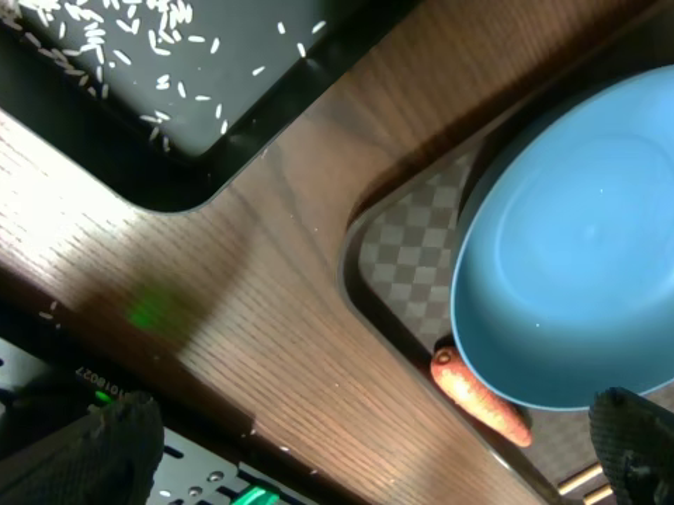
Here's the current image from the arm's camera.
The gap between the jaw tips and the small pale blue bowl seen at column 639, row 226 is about 24 centimetres.
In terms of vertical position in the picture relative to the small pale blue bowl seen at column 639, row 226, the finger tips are further down.
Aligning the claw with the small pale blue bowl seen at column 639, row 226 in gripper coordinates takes 16 centimetres to the right and 3 centimetres down.
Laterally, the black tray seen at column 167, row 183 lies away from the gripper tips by 9 centimetres to the left.
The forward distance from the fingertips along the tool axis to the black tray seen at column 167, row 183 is 12 centimetres.
